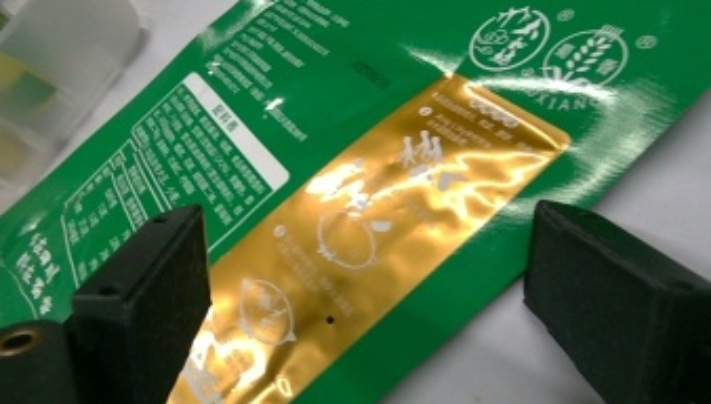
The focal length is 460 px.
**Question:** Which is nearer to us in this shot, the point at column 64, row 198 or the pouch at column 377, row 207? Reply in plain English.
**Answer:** The pouch at column 377, row 207, by the look of it.

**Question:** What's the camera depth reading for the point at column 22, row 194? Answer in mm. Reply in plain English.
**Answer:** About 203 mm from the camera.

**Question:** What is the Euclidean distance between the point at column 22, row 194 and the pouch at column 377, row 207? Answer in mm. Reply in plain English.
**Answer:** It's about 182 mm.

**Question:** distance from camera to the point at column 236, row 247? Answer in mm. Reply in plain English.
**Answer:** About 128 mm.

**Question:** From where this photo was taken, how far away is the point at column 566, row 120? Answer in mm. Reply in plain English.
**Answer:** Its depth is about 114 mm.

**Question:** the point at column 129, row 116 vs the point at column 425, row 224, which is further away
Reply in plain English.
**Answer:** The point at column 129, row 116 is deeper.

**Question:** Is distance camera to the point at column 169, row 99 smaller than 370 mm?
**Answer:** yes

